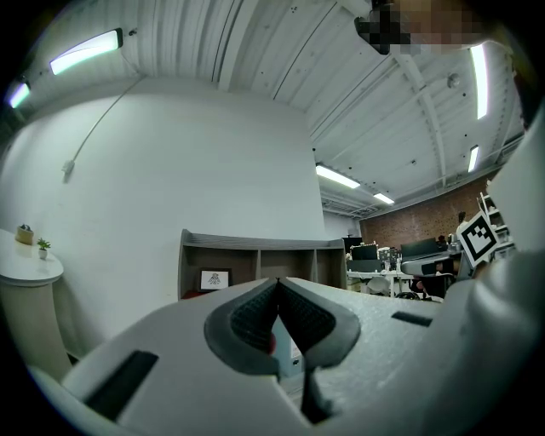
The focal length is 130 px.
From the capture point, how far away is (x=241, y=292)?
8.2 cm

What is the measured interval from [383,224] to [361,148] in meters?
4.47

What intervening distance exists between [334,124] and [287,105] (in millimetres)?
713

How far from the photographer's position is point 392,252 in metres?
1.96

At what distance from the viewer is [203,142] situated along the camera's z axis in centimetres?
68.7

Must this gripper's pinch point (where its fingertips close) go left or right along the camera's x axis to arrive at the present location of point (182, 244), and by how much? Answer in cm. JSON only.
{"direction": "left", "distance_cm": 34.3}

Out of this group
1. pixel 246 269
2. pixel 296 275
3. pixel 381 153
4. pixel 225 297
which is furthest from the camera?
pixel 381 153

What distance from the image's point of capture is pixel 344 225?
16.180 ft

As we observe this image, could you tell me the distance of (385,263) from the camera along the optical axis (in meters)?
1.98

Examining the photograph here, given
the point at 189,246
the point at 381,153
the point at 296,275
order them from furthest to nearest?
the point at 381,153
the point at 296,275
the point at 189,246

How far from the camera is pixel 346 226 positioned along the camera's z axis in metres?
4.95

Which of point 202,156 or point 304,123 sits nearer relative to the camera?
point 202,156

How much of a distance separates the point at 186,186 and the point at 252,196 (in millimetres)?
366

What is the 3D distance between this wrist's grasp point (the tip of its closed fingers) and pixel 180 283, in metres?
0.47

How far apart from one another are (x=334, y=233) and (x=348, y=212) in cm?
112.0

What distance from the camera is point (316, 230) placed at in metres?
0.88

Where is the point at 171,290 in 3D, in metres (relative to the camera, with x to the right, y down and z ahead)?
(-0.462, 0.336, 0.441)

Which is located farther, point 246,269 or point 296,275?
point 296,275

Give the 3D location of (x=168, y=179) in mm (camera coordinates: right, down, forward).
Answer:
(-560, -199, 554)

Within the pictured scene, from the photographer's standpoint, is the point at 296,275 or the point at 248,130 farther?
the point at 248,130

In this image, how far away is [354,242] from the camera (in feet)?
12.54

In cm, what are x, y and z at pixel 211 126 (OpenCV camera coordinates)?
(-43.7, -63.5, 74.2)

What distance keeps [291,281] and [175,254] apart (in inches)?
24.58

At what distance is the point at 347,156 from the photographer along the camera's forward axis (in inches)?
82.01

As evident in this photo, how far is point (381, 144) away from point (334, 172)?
42.22 inches

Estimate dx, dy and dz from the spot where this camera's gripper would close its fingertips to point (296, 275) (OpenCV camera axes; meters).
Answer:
(0.126, 0.293, 0.600)

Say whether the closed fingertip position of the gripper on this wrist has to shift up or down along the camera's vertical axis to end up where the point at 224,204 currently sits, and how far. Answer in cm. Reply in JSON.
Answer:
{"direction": "up", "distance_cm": 11.7}
